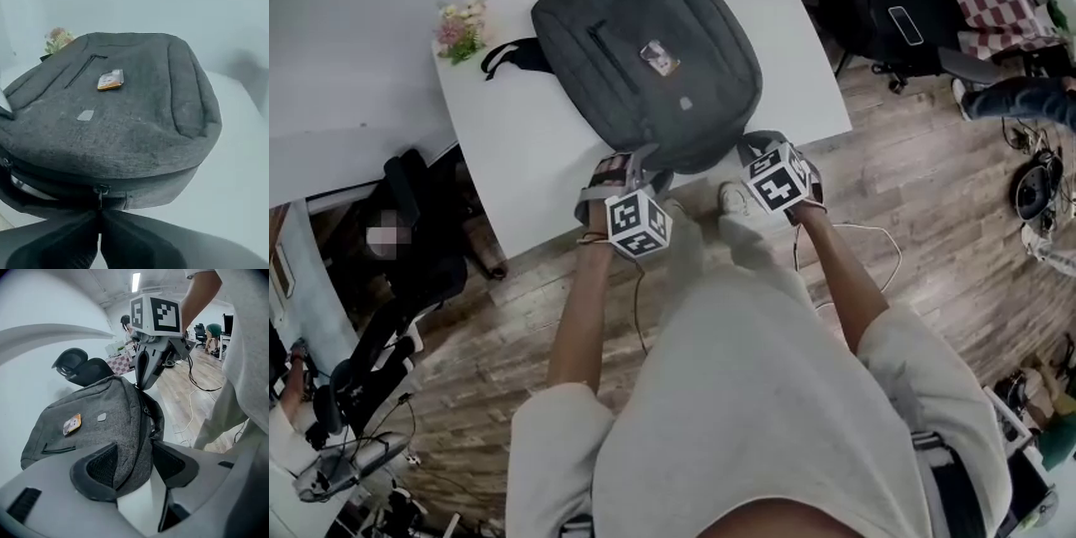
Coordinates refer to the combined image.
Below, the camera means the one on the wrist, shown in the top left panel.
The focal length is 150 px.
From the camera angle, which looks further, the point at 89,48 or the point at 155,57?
the point at 89,48

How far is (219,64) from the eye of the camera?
0.62m

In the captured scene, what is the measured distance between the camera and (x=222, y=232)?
12.5cm

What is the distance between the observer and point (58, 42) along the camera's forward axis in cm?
44.1

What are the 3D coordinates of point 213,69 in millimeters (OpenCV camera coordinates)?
(379, -298, 647)

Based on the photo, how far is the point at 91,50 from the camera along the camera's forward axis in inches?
13.32

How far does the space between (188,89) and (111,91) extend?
0.11 meters

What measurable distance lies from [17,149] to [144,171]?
4.60 inches

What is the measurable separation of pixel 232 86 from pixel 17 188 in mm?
556

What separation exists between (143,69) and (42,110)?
0.17m

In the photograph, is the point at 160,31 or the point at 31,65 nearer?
the point at 31,65

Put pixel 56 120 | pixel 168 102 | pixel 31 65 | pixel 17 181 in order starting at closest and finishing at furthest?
pixel 17 181 < pixel 56 120 < pixel 168 102 < pixel 31 65

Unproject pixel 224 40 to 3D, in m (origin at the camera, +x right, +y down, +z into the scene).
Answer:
(0.407, -0.401, 0.550)

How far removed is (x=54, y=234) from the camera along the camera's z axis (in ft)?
0.19

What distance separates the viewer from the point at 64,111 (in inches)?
6.56

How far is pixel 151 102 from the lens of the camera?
0.607ft

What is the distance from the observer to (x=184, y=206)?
0.14 m
